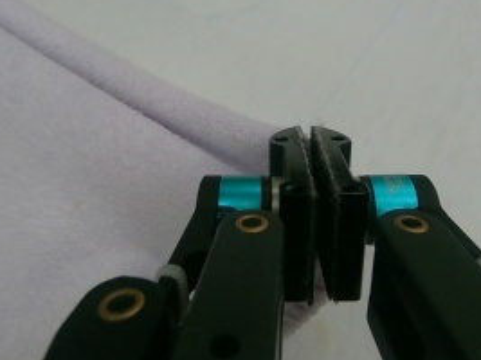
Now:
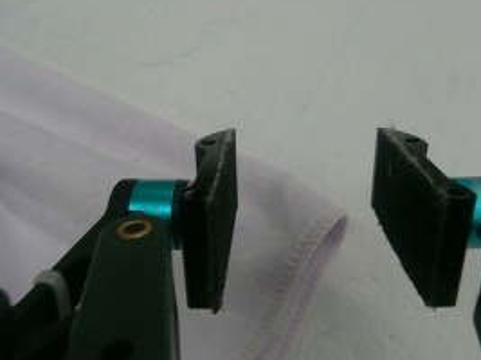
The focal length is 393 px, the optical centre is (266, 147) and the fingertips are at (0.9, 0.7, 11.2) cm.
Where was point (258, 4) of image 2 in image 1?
out of view
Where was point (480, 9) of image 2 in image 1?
out of view
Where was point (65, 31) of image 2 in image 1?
out of view
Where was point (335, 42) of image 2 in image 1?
[385, 14]
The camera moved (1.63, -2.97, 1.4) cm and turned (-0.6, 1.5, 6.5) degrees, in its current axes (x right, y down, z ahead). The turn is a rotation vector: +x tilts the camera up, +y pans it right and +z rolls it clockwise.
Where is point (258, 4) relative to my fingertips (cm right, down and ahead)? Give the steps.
In image 1: out of view, so can't triangulate
Depth by eye: about 24.1 cm
Right of the camera = (x - centre x) * depth / focal length = (258 - 266) * 24.1 / 393 = -0.5 cm
Down from the camera = (y - centre y) * depth / focal length = (4 - 147) * 24.1 / 393 = -8.8 cm
Offset = (right, down, depth) - fingertips = (-0.5, -8.8, 24.1) - (0.9, 0.7, 11.2) = (-1.4, -9.5, 12.9) cm
Between the fingers? no
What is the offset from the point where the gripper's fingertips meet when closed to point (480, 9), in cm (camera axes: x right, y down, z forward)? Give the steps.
In image 1: out of view, so can't triangulate
Depth by eye: about 22.8 cm
Right of the camera = (x - centre x) * depth / focal length = (480 - 266) * 22.8 / 393 = 12.4 cm
Down from the camera = (y - centre y) * depth / focal length = (9 - 147) * 22.8 / 393 = -8.0 cm
Offset = (right, down, depth) - fingertips = (12.4, -8.0, 22.8) - (0.9, 0.7, 11.2) = (11.5, -8.7, 11.6) cm
Between the fingers? no
